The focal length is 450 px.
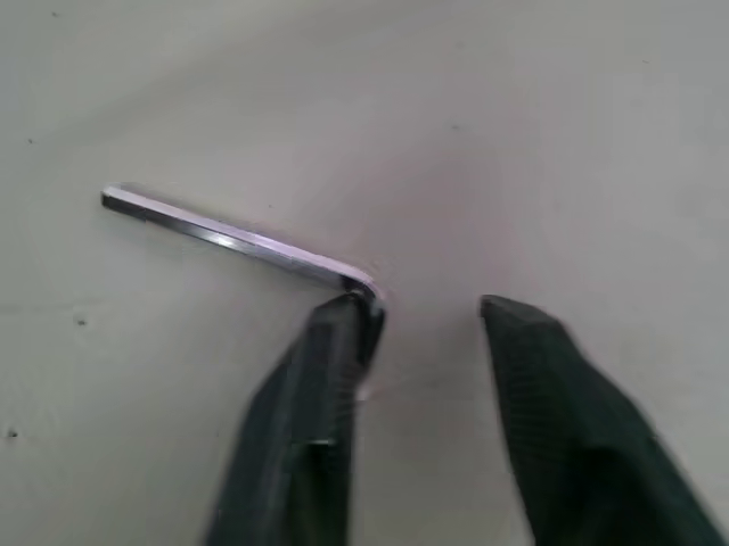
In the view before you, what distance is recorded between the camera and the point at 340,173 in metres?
0.105

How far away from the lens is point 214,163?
0.103 metres

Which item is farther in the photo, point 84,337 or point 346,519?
point 84,337

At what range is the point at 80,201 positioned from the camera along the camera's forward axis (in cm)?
10.1

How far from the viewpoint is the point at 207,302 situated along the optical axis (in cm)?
9.9

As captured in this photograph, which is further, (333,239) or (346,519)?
(333,239)

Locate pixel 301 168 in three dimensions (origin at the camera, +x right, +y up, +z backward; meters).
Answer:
(-0.013, 0.024, -0.105)

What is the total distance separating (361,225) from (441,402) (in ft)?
0.140

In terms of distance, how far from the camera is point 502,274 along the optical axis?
0.343 ft

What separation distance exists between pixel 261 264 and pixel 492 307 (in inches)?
1.99

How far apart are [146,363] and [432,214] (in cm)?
7.2

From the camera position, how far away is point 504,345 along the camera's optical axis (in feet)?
0.267

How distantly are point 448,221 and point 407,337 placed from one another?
2.9cm

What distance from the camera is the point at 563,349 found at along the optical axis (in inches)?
2.79

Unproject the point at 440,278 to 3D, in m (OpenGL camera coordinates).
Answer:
(0.019, -0.001, -0.103)

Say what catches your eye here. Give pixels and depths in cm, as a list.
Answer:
- key [229, 238]: 10.1 cm

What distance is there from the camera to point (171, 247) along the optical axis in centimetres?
10.1

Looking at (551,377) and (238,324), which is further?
(238,324)
